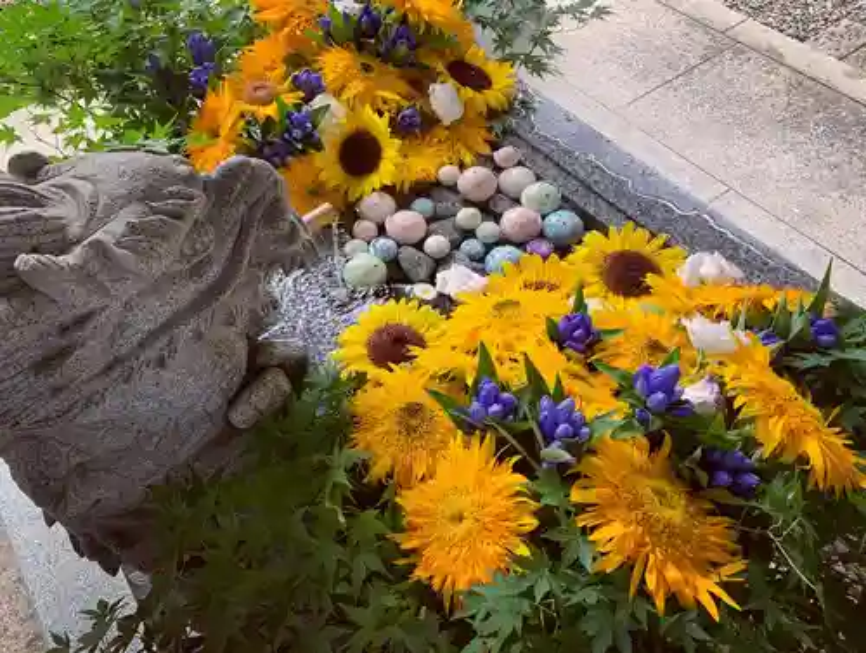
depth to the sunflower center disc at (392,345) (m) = 1.270
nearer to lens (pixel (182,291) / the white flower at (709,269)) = pixel (182,291)
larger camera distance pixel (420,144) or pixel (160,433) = pixel (420,144)
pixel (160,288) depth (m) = 1.044
